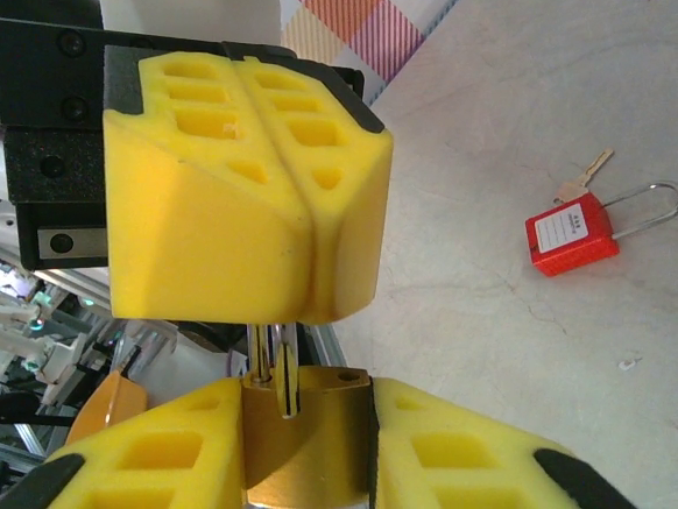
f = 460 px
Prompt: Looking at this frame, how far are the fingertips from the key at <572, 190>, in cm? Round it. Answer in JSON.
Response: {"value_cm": 31}

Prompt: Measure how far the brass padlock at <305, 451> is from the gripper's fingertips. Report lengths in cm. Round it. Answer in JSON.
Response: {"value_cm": 1}

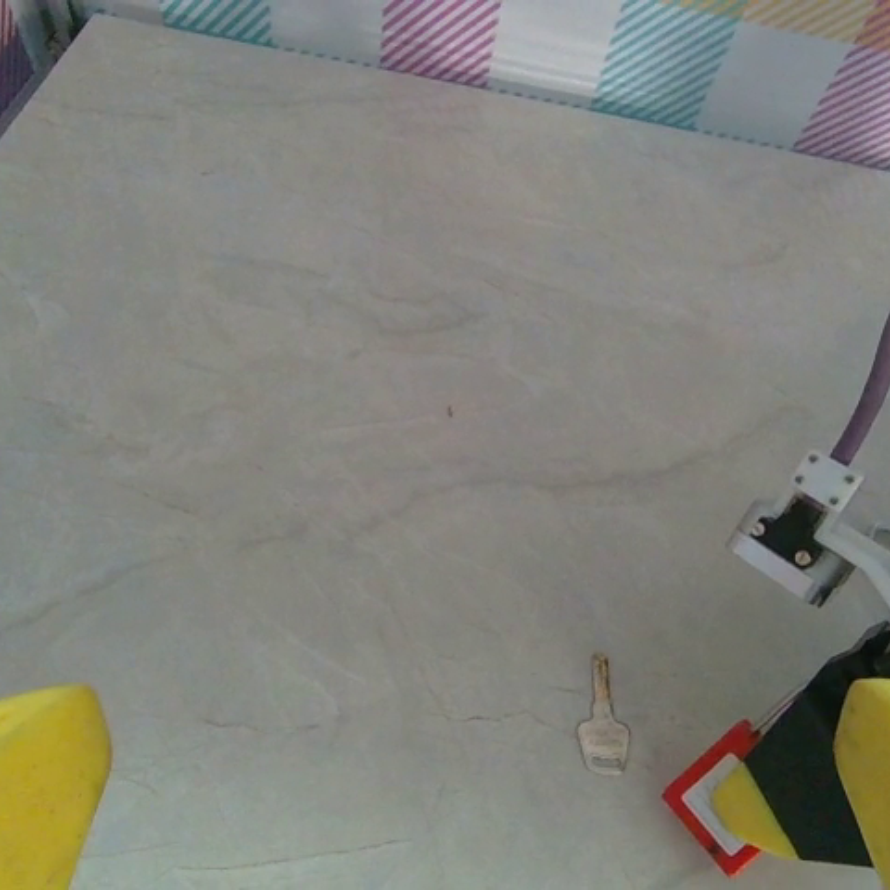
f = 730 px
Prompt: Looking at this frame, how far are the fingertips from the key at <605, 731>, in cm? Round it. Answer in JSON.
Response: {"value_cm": 26}

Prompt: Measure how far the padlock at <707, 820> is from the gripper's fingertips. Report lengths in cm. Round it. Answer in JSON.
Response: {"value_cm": 25}

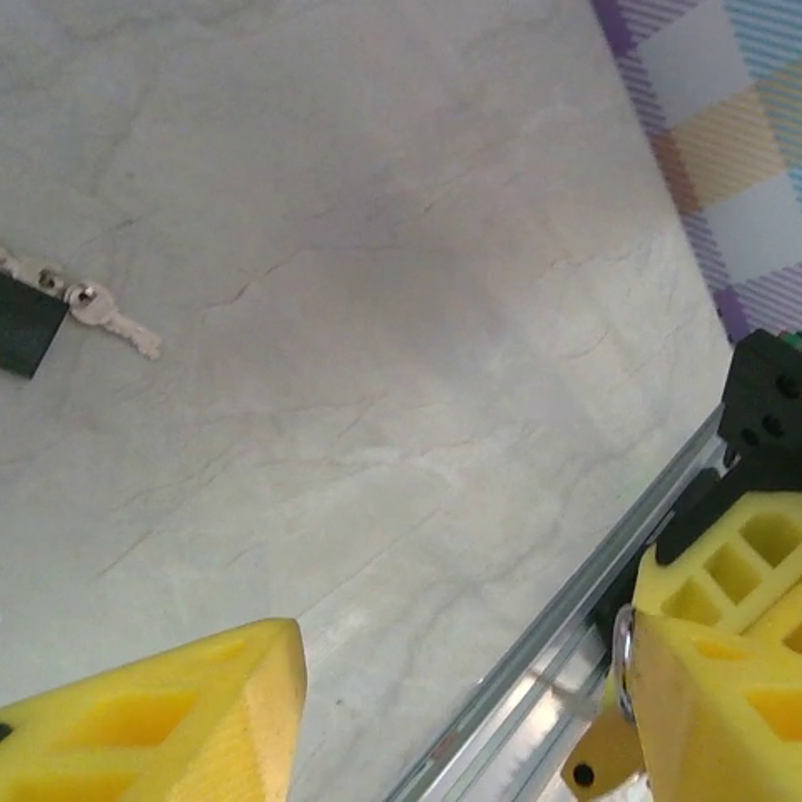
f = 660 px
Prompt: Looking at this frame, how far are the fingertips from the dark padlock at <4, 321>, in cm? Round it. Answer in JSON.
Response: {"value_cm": 22}

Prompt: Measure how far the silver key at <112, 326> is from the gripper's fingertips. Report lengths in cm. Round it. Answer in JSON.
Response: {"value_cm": 23}

